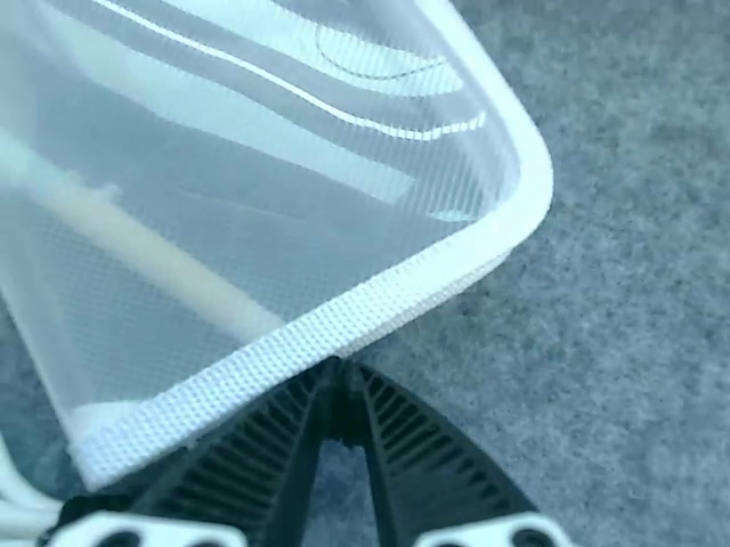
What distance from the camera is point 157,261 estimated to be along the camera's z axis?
135mm

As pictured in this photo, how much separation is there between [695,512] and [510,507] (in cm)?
8.2

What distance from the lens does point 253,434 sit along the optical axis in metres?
0.098

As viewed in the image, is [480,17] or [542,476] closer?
[542,476]

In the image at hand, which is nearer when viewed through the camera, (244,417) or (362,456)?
(244,417)

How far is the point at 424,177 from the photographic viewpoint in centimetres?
14.1

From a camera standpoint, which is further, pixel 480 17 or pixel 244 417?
pixel 480 17

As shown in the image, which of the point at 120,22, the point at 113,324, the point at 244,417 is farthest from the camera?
the point at 120,22

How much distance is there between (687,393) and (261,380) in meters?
0.112

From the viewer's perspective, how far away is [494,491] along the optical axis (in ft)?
0.283

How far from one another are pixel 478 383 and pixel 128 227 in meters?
0.102

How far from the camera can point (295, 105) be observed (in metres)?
0.148

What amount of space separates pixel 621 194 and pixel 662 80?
0.141 ft

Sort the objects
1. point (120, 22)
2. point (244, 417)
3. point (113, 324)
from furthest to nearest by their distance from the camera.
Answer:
point (120, 22), point (113, 324), point (244, 417)

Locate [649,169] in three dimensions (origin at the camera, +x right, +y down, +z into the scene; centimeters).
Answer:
(8.1, -3.1, 15.5)

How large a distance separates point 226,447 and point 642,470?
106mm

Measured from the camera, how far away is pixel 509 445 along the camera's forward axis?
0.135m

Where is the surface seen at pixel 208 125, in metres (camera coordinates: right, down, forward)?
(-0.048, -0.042, 0.145)

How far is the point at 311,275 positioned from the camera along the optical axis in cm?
13.4

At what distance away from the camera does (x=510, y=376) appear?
0.455 ft

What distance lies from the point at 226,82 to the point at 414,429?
110mm

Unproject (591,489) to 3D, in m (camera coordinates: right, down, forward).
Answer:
(0.055, 0.055, 0.133)

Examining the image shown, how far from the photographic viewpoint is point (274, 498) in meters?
0.083
